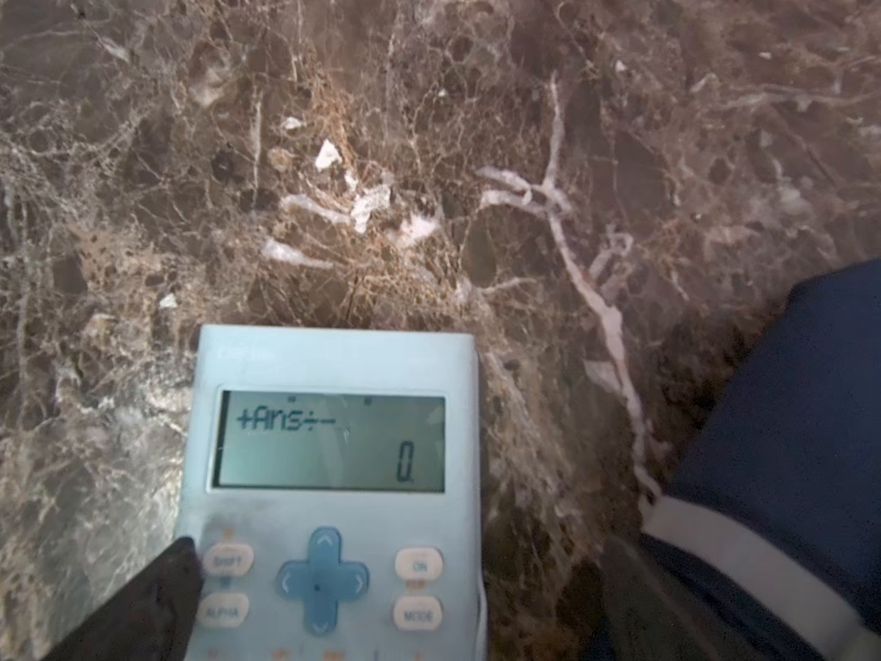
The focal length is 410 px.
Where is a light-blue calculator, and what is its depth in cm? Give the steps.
Location: (332, 486)
Endpoints: (181, 493), (479, 493)
Size in pixels = 479 - 181 = 298 px
Real size ~ 7.5 cm
Distance = focal length * real size / size in pixels = 410 * 7.5 / 298 = 10.3 cm
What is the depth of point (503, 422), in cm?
12.6
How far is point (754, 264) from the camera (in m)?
0.143
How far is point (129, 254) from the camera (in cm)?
13.1
